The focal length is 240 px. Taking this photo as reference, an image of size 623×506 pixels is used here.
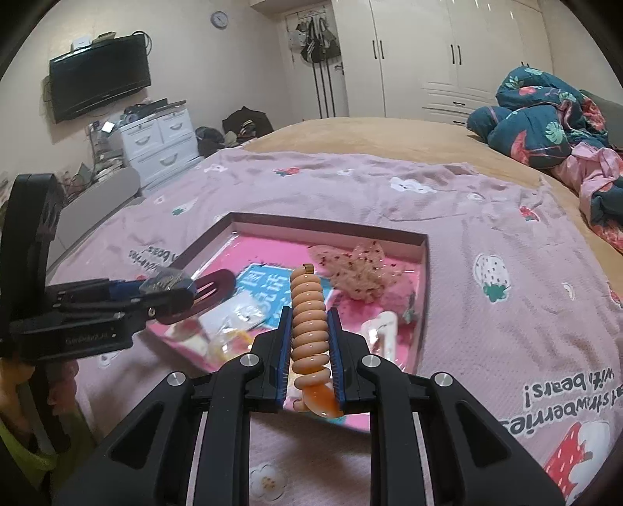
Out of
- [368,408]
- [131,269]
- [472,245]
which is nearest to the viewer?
[368,408]

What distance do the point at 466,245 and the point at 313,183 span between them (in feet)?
1.051

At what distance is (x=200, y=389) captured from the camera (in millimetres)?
64

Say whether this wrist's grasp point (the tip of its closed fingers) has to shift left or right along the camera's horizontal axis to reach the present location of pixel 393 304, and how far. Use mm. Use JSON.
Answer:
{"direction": "right", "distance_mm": 76}

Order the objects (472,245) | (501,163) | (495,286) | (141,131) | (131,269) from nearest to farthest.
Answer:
1. (495,286)
2. (472,245)
3. (131,269)
4. (501,163)
5. (141,131)

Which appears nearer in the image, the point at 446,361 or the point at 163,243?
the point at 446,361

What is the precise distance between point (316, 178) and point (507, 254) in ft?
1.312

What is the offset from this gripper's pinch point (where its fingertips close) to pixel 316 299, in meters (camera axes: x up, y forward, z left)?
(0.015, -0.012, -0.002)

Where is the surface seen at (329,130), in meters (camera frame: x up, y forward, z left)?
(0.624, 1.074, -0.100)

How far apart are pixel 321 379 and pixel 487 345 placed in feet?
0.607

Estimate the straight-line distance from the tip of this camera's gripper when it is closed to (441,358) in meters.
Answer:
0.139

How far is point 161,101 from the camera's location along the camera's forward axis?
1.150 meters

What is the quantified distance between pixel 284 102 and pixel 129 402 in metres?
3.505

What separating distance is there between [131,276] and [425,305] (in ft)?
1.451

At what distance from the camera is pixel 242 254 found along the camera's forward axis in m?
0.341

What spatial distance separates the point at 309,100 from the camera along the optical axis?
2818 mm

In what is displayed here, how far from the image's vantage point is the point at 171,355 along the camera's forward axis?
213mm

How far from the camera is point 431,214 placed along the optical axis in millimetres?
350

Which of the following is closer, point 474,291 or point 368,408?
point 368,408

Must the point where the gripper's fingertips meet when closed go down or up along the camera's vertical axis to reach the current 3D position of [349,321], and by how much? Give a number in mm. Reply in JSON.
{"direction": "down", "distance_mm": 28}

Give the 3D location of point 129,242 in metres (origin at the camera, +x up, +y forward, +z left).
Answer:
(0.029, 0.418, 0.397)

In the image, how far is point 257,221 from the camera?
0.362m

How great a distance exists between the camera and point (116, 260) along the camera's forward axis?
14.92 inches

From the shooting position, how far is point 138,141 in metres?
1.030

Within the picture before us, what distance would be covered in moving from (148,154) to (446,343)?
1619 millimetres

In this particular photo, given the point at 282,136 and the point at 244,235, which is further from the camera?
the point at 282,136

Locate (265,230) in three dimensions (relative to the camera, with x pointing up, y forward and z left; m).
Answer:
(0.039, 0.363, 0.067)
